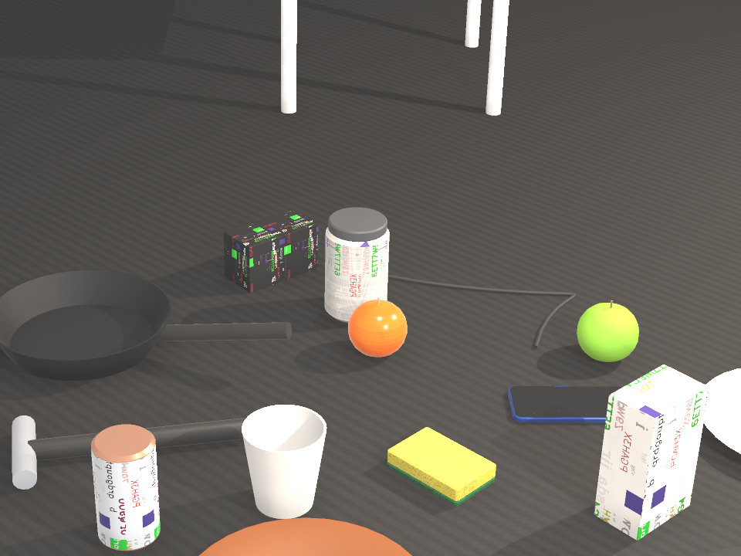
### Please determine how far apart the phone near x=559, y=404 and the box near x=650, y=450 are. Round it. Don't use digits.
Twenty-eight centimetres.

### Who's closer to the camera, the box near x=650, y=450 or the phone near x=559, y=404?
The box.

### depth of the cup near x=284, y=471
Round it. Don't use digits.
One hundred fifty centimetres.

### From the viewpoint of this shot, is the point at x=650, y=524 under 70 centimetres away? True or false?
False.

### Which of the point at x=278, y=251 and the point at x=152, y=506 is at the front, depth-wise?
The point at x=152, y=506.

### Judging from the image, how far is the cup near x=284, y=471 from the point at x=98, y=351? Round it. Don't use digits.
Forty-four centimetres.

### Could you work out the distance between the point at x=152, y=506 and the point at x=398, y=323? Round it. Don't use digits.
Forty-seven centimetres.

